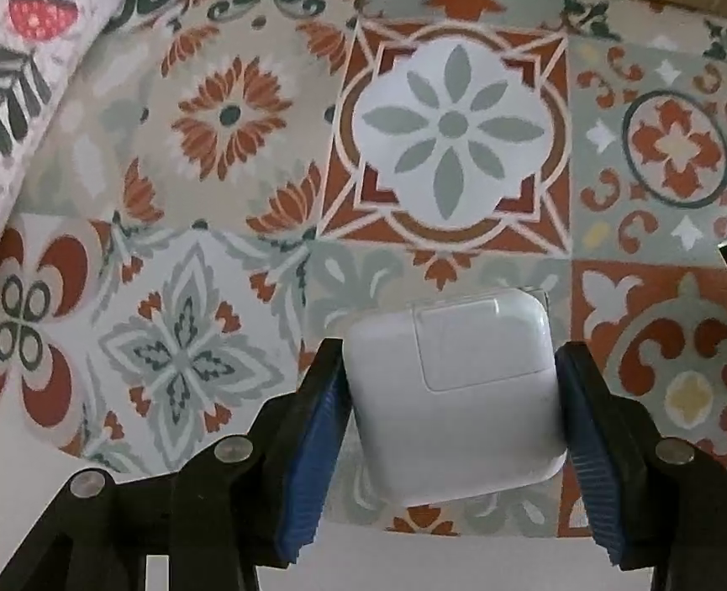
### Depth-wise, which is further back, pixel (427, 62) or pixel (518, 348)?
pixel (427, 62)

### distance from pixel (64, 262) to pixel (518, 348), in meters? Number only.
0.197

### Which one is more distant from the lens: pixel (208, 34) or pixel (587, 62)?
pixel (208, 34)

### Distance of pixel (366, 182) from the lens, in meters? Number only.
0.188

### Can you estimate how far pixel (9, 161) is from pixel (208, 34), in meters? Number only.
0.111

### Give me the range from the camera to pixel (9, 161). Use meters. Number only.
0.186

